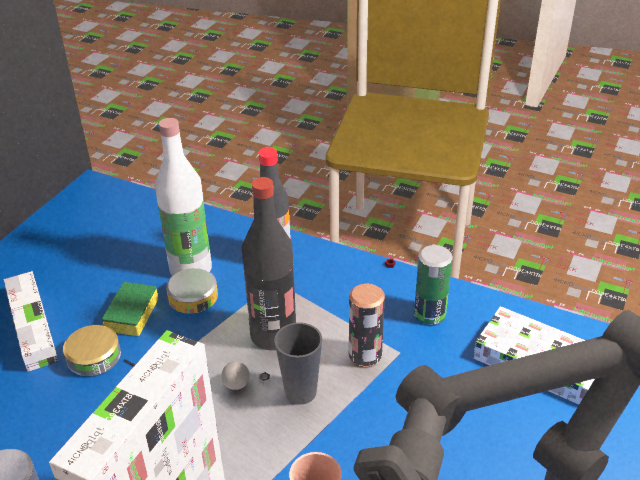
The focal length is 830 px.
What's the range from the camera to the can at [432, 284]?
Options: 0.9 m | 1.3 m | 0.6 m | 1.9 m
1.3 m
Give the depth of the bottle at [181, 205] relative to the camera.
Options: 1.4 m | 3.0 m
1.4 m
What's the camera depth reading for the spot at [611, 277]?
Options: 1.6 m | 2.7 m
2.7 m
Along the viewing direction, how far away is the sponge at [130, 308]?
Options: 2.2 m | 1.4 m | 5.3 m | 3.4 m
1.4 m
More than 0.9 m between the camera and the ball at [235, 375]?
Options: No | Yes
Yes
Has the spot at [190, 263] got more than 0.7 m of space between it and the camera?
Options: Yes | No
Yes
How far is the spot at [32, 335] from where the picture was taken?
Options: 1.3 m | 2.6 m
1.3 m
